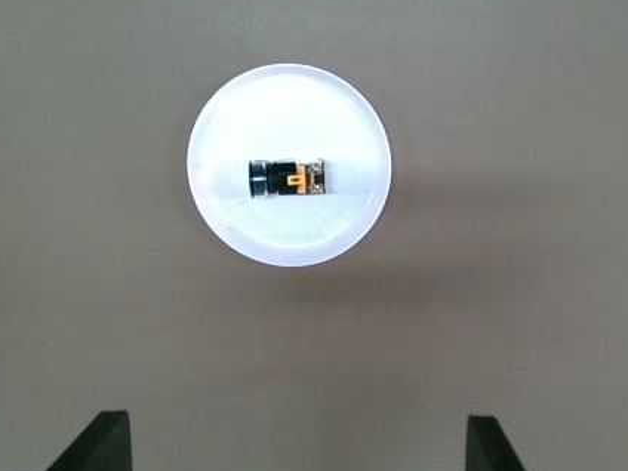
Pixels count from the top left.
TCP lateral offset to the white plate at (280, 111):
Left 0.041m
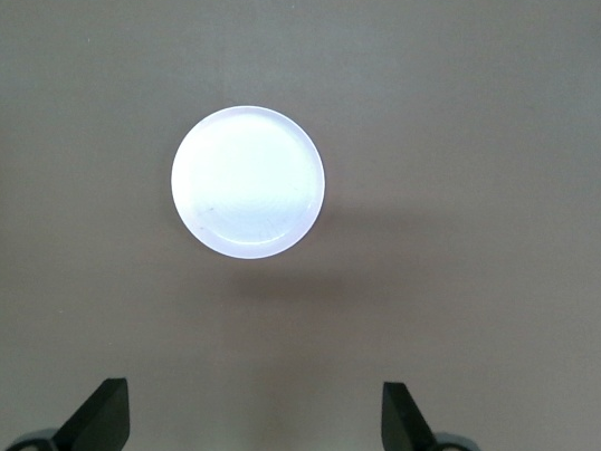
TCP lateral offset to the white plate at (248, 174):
Left 0.034m
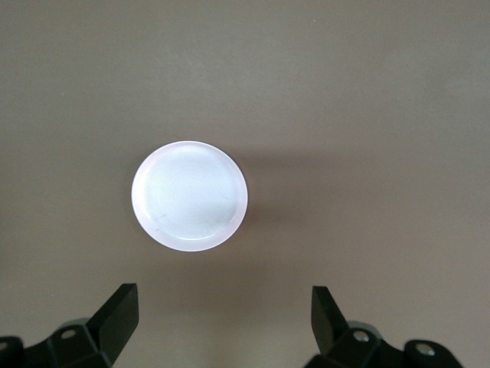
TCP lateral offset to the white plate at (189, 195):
Left 0.082m
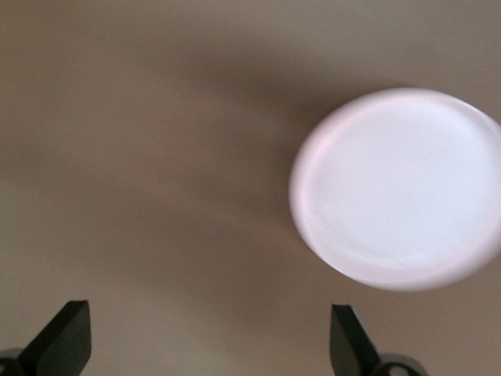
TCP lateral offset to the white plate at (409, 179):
Right 0.164m
